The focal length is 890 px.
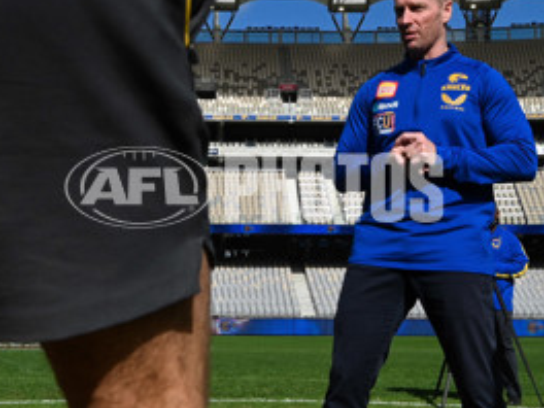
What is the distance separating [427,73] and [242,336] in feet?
84.4

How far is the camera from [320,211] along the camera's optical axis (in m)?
36.3

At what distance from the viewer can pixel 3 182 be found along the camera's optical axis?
103cm

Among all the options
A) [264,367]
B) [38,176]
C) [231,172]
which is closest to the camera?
[38,176]

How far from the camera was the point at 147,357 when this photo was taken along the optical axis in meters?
1.08

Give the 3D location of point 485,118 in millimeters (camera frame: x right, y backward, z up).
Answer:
(932, -3906, 375)

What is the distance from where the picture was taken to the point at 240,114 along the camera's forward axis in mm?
39040

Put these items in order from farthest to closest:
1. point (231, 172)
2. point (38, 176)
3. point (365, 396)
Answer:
point (231, 172) → point (365, 396) → point (38, 176)

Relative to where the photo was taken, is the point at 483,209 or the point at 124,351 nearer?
the point at 124,351

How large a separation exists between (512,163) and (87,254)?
292 cm

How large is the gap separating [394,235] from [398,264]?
12 centimetres

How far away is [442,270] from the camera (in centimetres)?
352

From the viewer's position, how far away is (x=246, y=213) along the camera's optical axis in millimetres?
36157

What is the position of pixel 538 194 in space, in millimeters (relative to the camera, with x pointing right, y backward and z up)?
(11117, -37312, 393)

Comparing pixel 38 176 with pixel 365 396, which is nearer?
pixel 38 176

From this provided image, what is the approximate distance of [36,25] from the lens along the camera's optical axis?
102cm

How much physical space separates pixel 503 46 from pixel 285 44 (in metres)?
10.5

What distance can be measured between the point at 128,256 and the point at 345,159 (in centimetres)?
316

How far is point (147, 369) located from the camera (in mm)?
1080

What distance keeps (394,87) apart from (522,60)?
40.3 m

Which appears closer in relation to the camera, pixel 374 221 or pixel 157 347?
pixel 157 347

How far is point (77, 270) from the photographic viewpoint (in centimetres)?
104

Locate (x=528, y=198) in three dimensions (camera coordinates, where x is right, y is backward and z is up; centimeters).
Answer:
(1062, -3709, 22)
